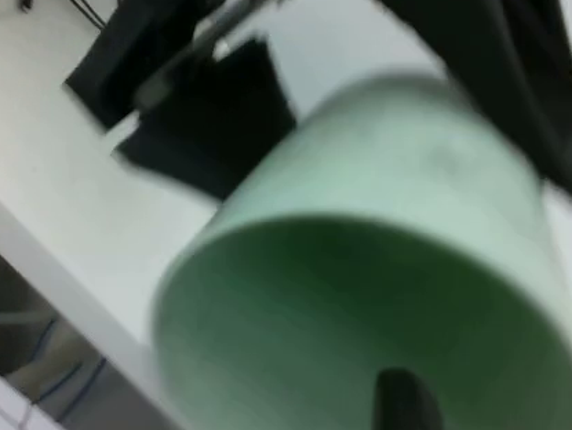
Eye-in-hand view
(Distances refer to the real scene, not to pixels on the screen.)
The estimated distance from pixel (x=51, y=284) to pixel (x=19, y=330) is 981 mm.
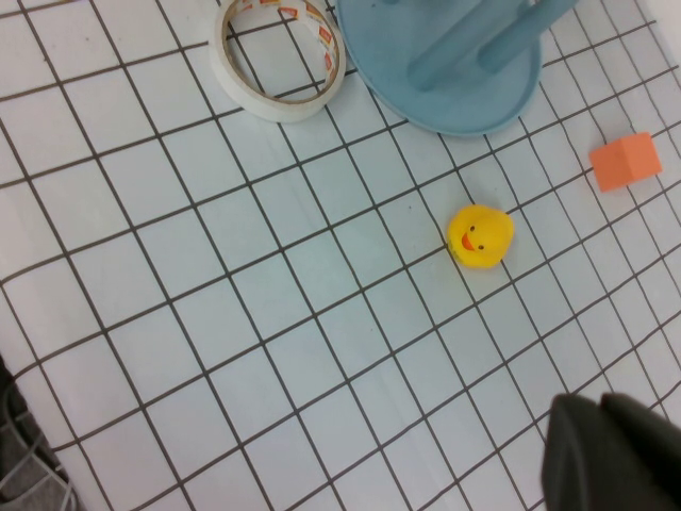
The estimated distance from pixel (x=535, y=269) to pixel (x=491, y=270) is 44 mm.
